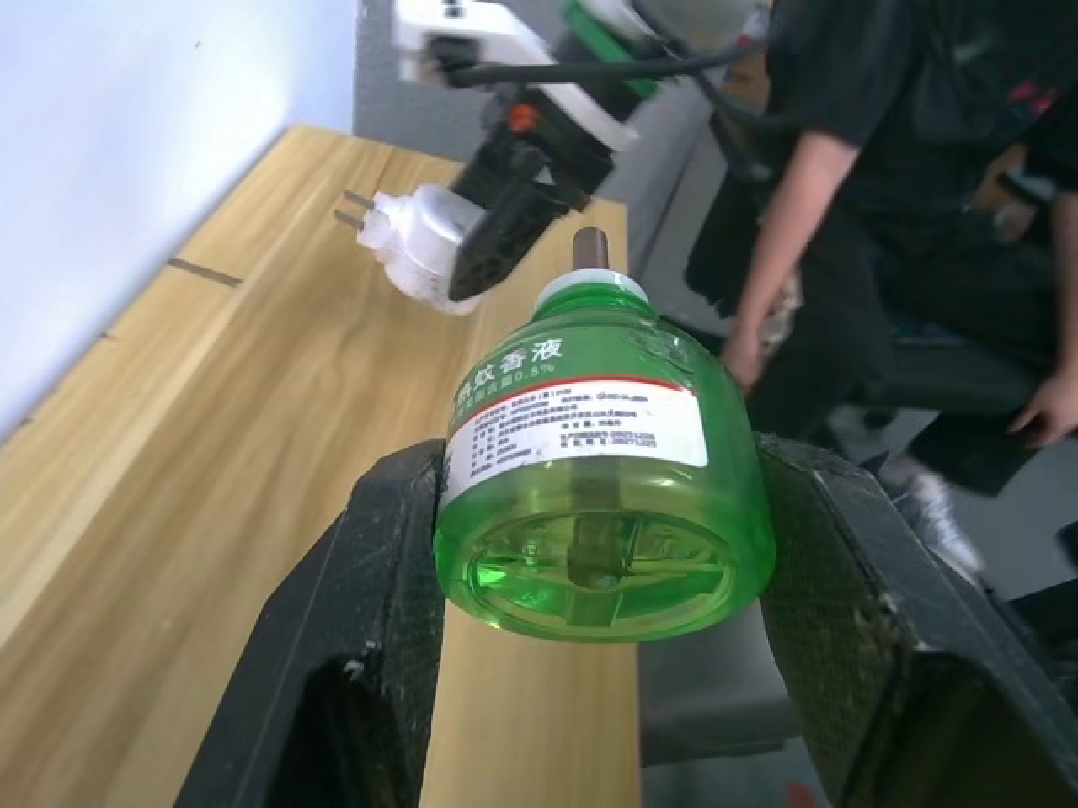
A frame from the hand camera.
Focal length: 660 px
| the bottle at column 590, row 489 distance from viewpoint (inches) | 2.8 |
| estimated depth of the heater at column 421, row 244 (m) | 0.310 |
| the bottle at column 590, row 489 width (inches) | 1.9 |
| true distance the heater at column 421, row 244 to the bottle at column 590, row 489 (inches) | 10.2 |
